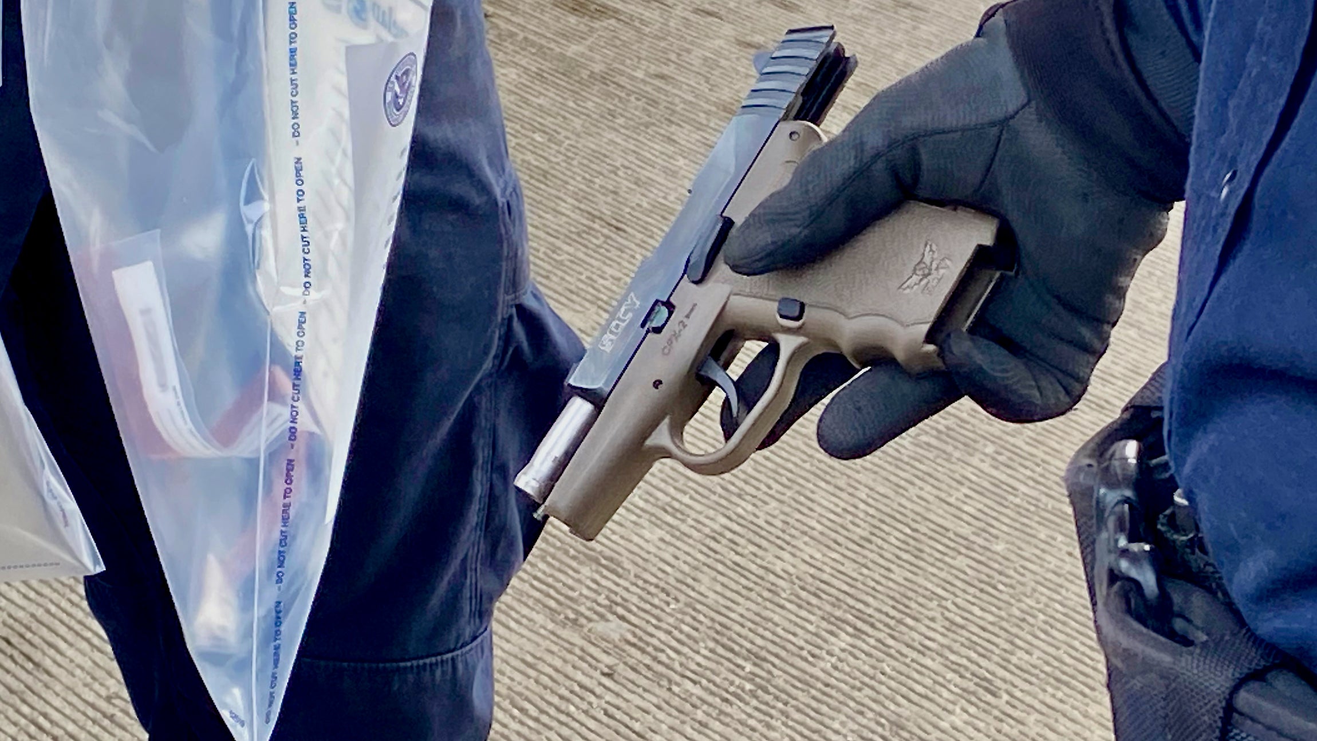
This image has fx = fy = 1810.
**Question:** I need the width of the pistol barrel seen at (556, 449).
**Answer:** 11 mm

**Question:** What is the longest dimension of the pistol grip seen at (877, 288)?
**Answer:** 83 mm

**Question:** How wide is the pistol grip seen at (877, 288), for grasping purposes?
**Answer:** 44 mm

**Question:** Roughly how long would you say the tan semi-automatic pistol seen at (734, 307) is?
**Answer:** 160 mm

